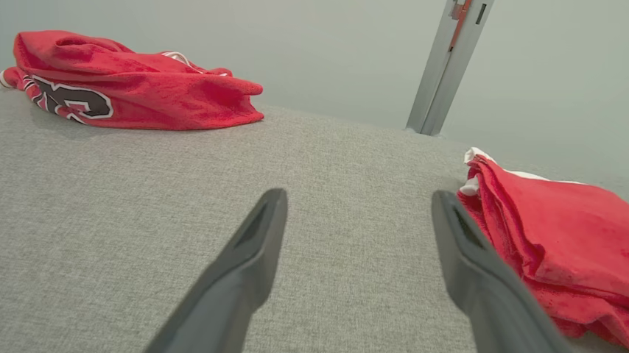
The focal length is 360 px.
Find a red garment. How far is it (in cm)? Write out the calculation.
Position in the image: (110, 87)
Endpoints: (124, 127), (139, 53)
Apparent size = √((139 - 124)² + (127 - 53)²) = 76 px
Real size ≈ 6.4 cm
Depth = focal length · real size / apparent size = 360 · 6.4 / 76 = 30.3 cm
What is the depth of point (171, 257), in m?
0.208
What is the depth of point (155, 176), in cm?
26.2
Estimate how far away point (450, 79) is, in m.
0.693
